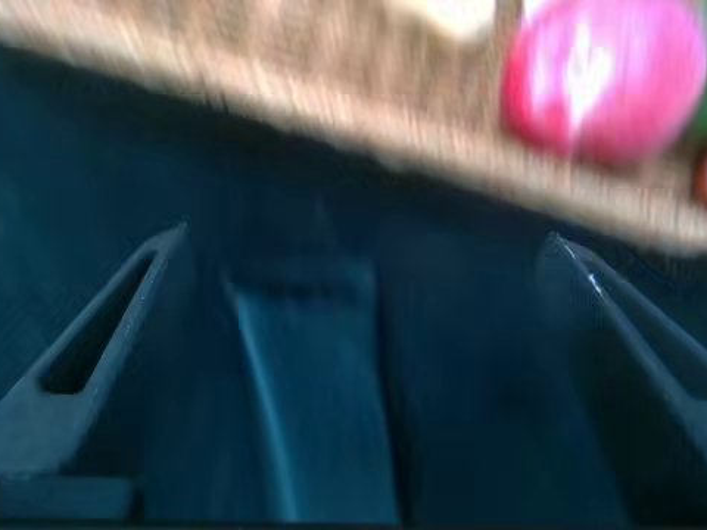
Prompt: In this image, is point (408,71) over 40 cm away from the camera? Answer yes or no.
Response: No

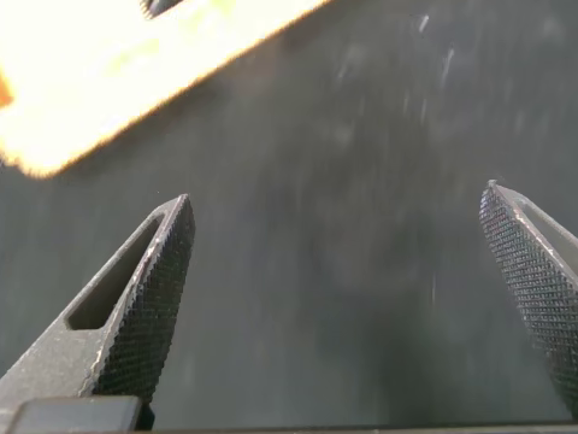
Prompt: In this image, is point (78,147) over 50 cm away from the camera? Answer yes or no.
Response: No

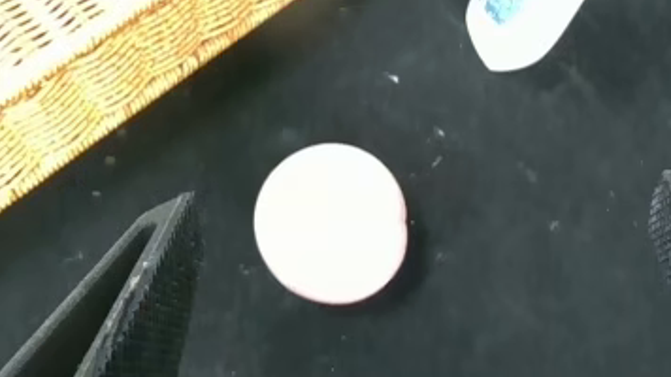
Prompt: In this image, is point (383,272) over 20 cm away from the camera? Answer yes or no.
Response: Yes

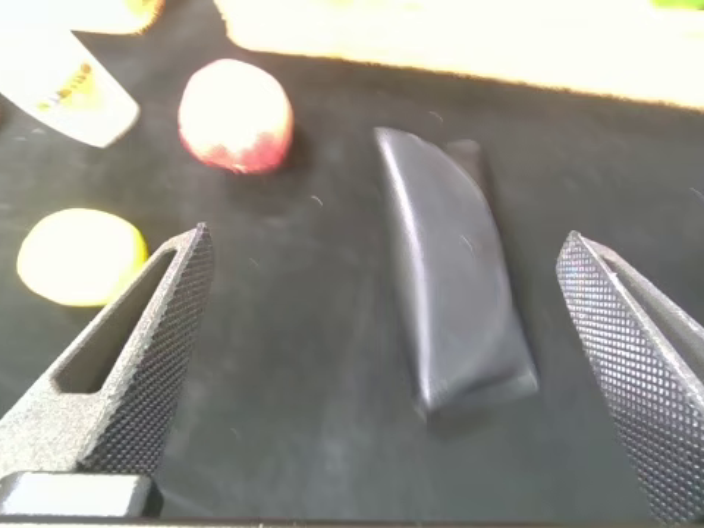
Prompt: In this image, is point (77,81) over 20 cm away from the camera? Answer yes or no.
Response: Yes

